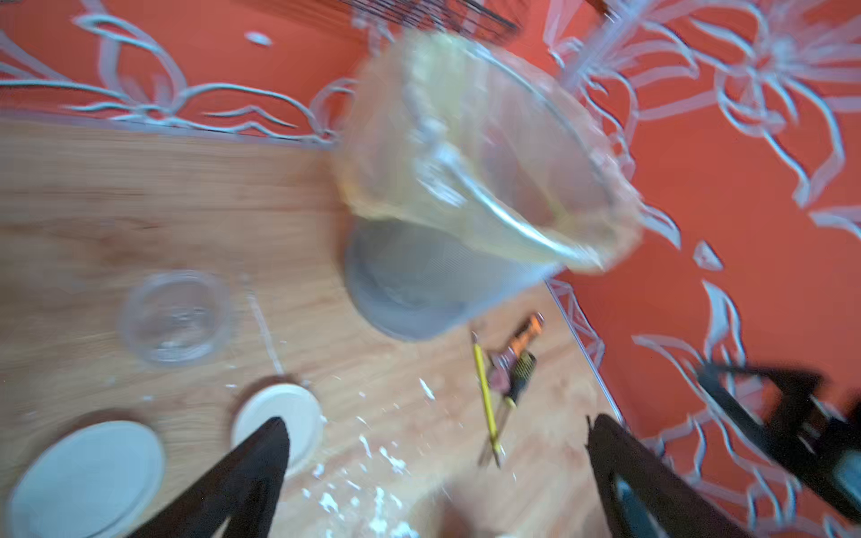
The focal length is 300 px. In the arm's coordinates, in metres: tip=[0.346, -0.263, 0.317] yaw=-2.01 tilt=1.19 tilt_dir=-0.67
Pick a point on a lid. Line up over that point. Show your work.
Lid: pixel (91, 483)
Spot straight below the gripper: (284, 484)
Gap right in the picture ≈ -0.141 m
Gap up in the picture ≈ -0.003 m
Picture right, in the arm's axes = (cos(yaw), sin(yaw)) = (cos(-2.01), sin(-2.01)) = (-0.425, -0.905)
Picture up, in the arm's axes = (-sin(yaw), cos(yaw)) = (0.905, -0.425)
Move = gap right * picture right + gap up * picture up = -0.141 * (-0.425, -0.905) + (-0.003) * (0.905, -0.425) = (0.057, 0.129) m
Goal = tip + move = (0.346, -0.263) + (0.057, 0.129) = (0.403, -0.134) m
Distance to move = sqrt(0.057^2 + 0.129^2) = 0.141 m
Lined up before the move (within 0.02 m)? 0.141 >= 0.02, so no
